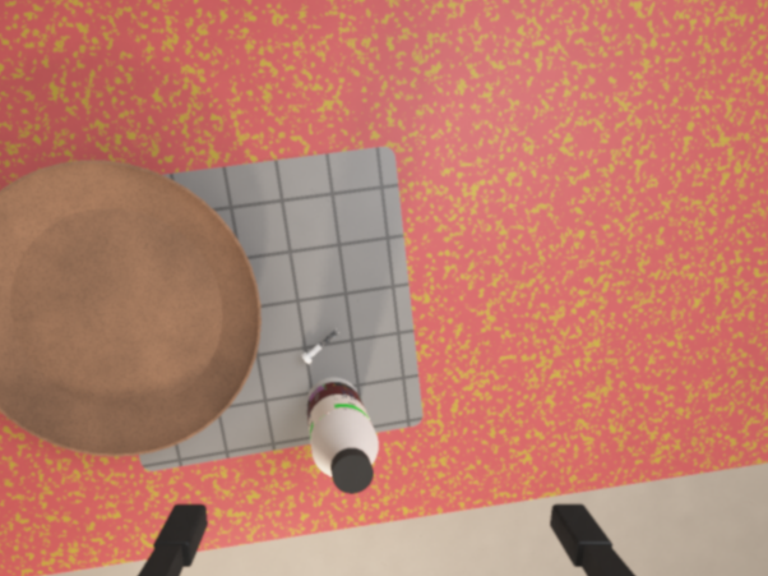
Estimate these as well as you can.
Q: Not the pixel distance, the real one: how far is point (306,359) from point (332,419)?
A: 10.2 centimeters.
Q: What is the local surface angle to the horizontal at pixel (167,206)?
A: 32 degrees.
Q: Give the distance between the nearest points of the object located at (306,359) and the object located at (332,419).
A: 2.2 centimeters.
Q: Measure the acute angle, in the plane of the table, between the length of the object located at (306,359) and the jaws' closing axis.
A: 41 degrees.
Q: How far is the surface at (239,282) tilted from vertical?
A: 55 degrees.
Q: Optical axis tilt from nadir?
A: 13 degrees.
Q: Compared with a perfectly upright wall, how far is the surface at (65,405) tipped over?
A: 61 degrees.
